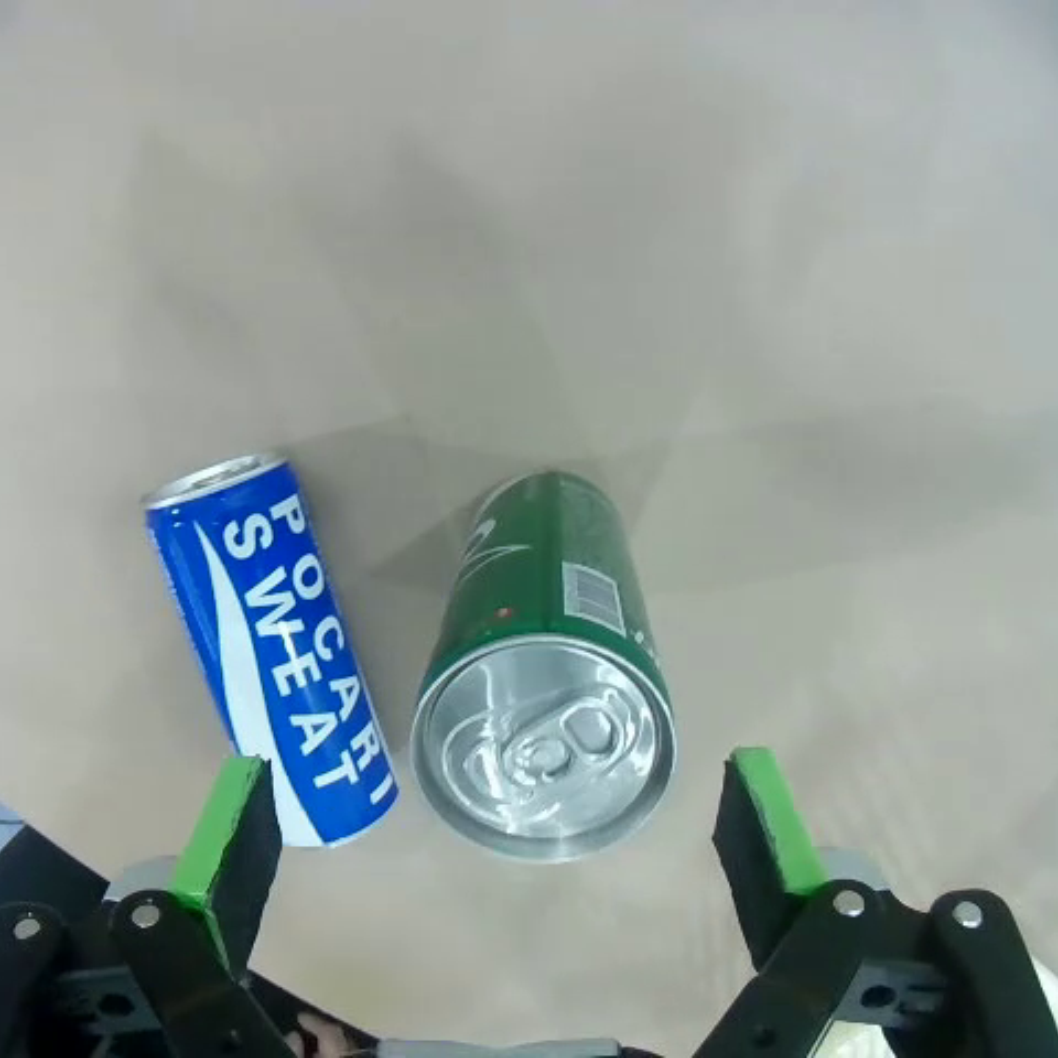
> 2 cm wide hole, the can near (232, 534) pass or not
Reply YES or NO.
NO.
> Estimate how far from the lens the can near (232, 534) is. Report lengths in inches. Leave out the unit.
9.3
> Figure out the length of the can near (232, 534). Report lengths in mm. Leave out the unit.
136
